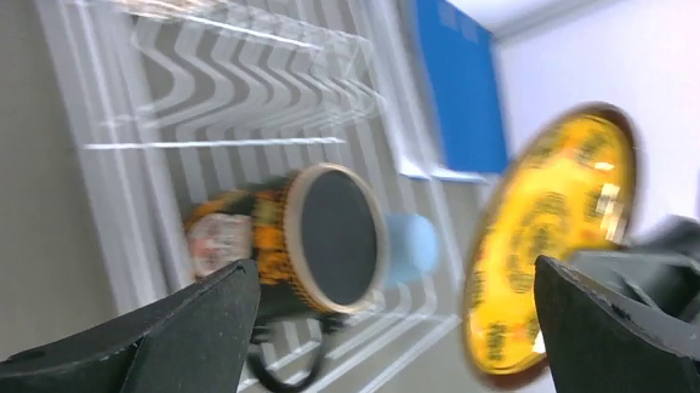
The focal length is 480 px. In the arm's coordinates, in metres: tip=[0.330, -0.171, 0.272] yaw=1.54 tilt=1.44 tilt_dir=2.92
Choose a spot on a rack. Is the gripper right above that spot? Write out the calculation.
Rack: at (192, 108)
Where the gripper would land: (53, 349)
Offset right in the picture ≈ 0.041 m
Offset up in the picture ≈ 0.202 m
Picture right, in the arm's axes = (cos(yaw), sin(yaw)) = (cos(1.54), sin(1.54)) = (0.031, 1.000)
Picture up, in the arm's axes = (-sin(yaw), cos(yaw)) = (-1.000, 0.031)
Move = offset right × picture right + offset up × picture up = 0.041 × (0.031, 1.000) + 0.202 × (-1.000, 0.031) = (-0.201, 0.047) m
Goal = tip + move = (0.330, -0.171) + (-0.201, 0.047) = (0.129, -0.124) m
Length of the move = √((-0.201)² + 0.047²) = 0.206 m
Lined up (within 0.02 m)? 0.206 ≥ 0.02, so no
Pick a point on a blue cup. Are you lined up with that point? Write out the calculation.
Blue cup: at (413, 235)
Where the gripper would land: (53, 349)
Offset right in the picture ≈ 0.201 m
Offset up in the picture ≈ 0.114 m
Picture right, in the arm's axes = (cos(yaw), sin(yaw)) = (cos(1.54), sin(1.54)) = (0.031, 1.000)
Picture up, in the arm's axes = (-sin(yaw), cos(yaw)) = (-1.000, 0.031)
Move = offset right × picture right + offset up × picture up = 0.201 × (0.031, 1.000) + 0.114 × (-1.000, 0.031) = (-0.108, 0.205) m
Goal = tip + move = (0.330, -0.171) + (-0.108, 0.205) = (0.222, 0.034) m
Length of the move = √((-0.108)² + 0.205²) = 0.232 m
Lined up (within 0.02 m)? 0.232 ≥ 0.02, so no
